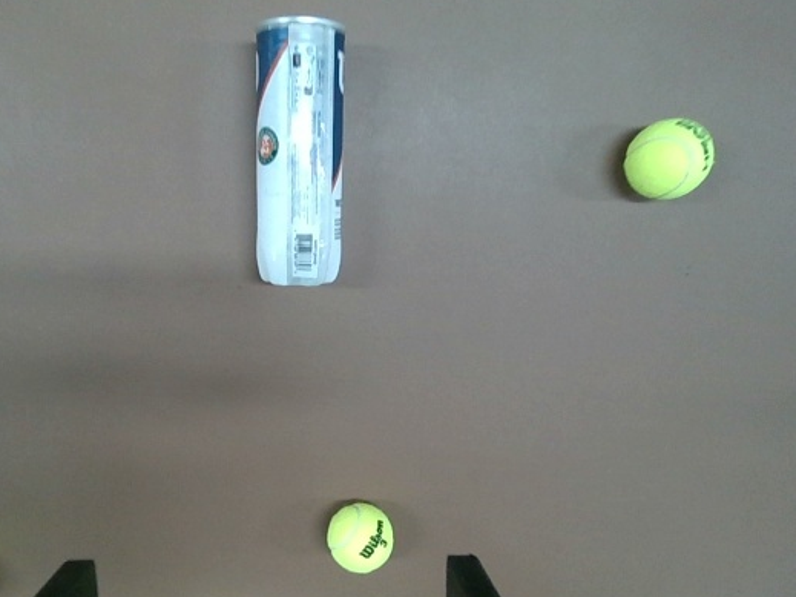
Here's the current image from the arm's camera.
Query: Distance of the can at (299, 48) from the gripper fingertips?
Result: 0.417 metres
